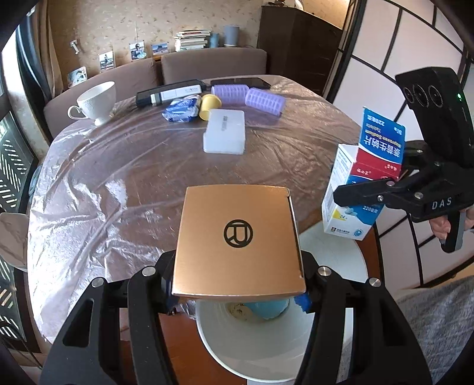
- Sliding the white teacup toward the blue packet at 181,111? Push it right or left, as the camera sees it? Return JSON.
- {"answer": "right"}
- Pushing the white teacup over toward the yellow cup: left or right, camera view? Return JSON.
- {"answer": "right"}
